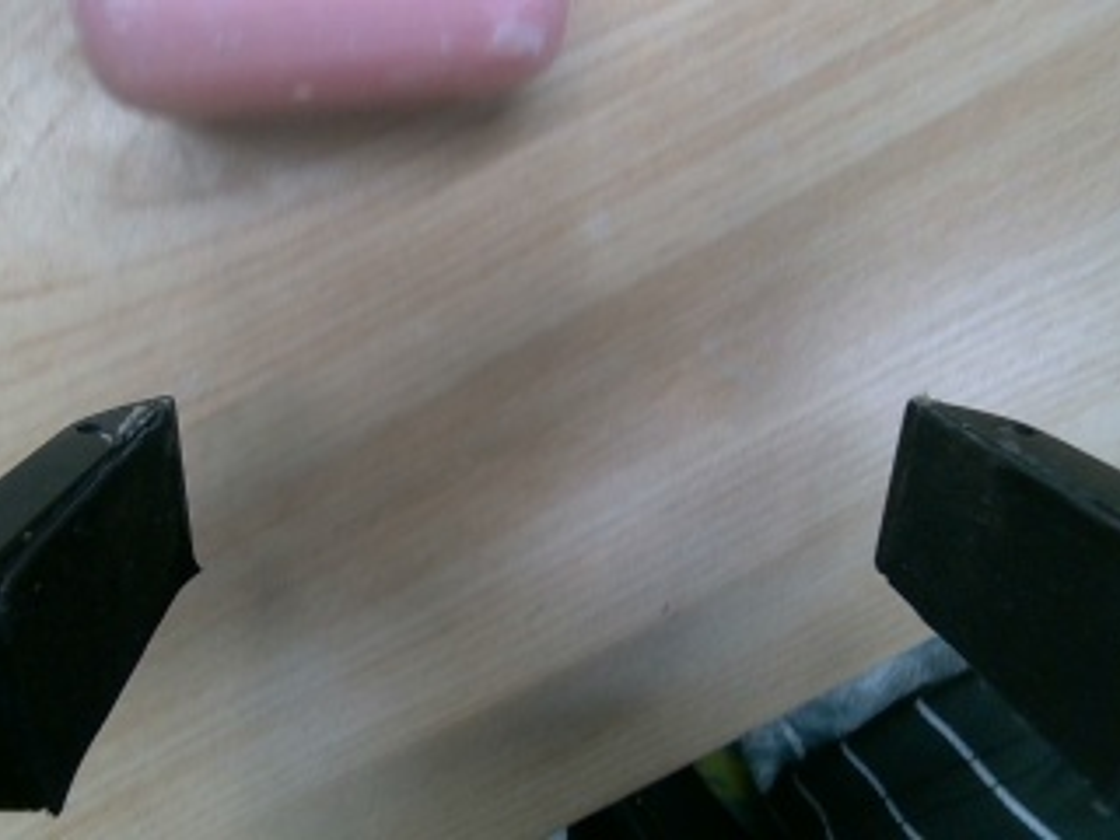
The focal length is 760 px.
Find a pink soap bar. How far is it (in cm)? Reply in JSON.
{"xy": [190, 57], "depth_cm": 7.7}
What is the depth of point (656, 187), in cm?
11.0
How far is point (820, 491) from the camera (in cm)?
12.2
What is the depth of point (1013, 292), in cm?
11.6
